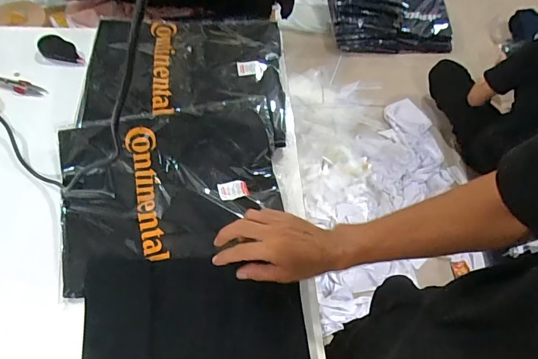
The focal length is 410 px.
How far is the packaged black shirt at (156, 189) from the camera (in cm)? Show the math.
Edge pixels: (62, 216), (274, 175)
Real span ≈ 33.1 cm
Apparent span = sqrt((274 - 62)^2 + (216 - 175)^2) = 216 px
Distance = focal length * real span / apparent span = 410 * 33.1 / 216 = 62.8 cm
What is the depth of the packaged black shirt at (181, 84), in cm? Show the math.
Edge pixels: (86, 71), (286, 93)
Real span ≈ 35.5 cm
Apparent span = sqrt((286 - 86)^2 + (93 - 71)^2) = 201 px
Distance = focal length * real span / apparent span = 410 * 35.5 / 201 = 72.4 cm
